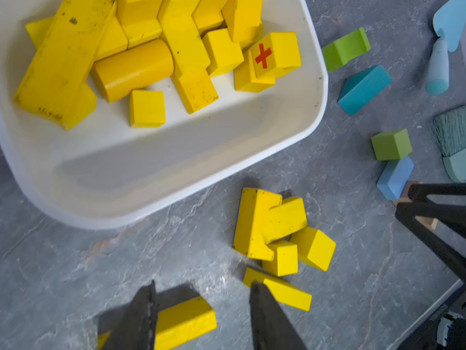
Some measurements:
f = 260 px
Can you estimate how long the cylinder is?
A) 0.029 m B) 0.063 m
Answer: B)
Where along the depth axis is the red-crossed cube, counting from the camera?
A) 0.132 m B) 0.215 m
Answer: B)
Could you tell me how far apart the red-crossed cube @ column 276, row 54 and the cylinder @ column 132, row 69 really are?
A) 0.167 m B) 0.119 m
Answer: B)
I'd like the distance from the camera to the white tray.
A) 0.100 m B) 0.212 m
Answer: B)
